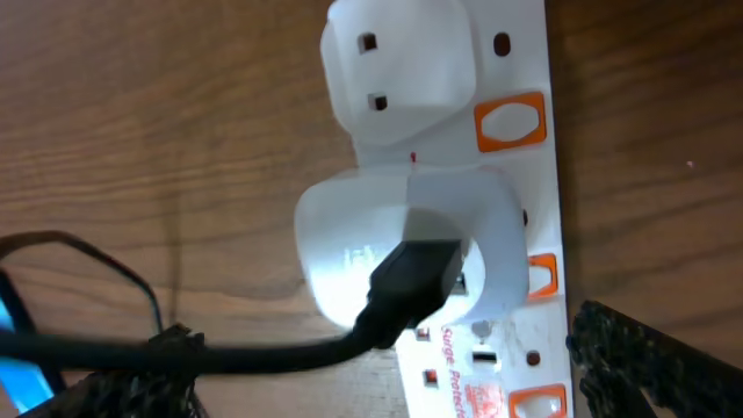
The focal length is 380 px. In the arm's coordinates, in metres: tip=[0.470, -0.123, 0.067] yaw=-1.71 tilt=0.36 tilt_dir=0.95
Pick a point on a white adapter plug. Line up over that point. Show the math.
White adapter plug: pixel (347, 254)
Spot straight below the gripper: (423, 242)
Gap right in the picture ≈ -0.011 m
Gap up in the picture ≈ 0.017 m (as if seen from straight overhead; perspective puts the point's pixel below the landing spot)
Picture right, in the arm's axes = (cos(yaw), sin(yaw)) = (cos(-1.71), sin(-1.71)) = (-0.139, -0.990)
Picture up, in the arm's axes = (-sin(yaw), cos(yaw)) = (0.990, -0.139)
Move = gap right · picture right + gap up · picture up = -0.011 · (-0.139, -0.990) + 0.017 · (0.990, -0.139) = (0.018, 0.009) m
Goal = tip + move = (0.470, -0.123) + (0.018, 0.009) = (0.488, -0.114) m
Distance to move = √(0.018² + 0.009²) = 0.02012 m
Lined up already (within 0.02 m)? 0.02012 ≥ 0.02, so no
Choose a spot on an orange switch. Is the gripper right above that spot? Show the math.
Orange switch: pixel (541, 275)
Spot straight below the gripper: (423, 242)
Gap right in the picture ≈ 0.045 m
Gap up in the picture ≈ 0.002 m
Picture right, in the arm's axes = (cos(yaw), sin(yaw)) = (cos(-1.71), sin(-1.71)) = (-0.139, -0.990)
Picture up, in the arm's axes = (-sin(yaw), cos(yaw)) = (0.990, -0.139)
Move = gap right · picture right + gap up · picture up = 0.045 · (-0.139, -0.990) + 0.002 · (0.990, -0.139) = (-0.004, -0.045) m
Goal = tip + move = (0.470, -0.123) + (-0.004, -0.045) = (0.466, -0.168) m
Distance to move = √((-0.004)² + (-0.045)²) = 0.045 m
Lined up (within 0.02 m)? 0.045 ≥ 0.02, so no
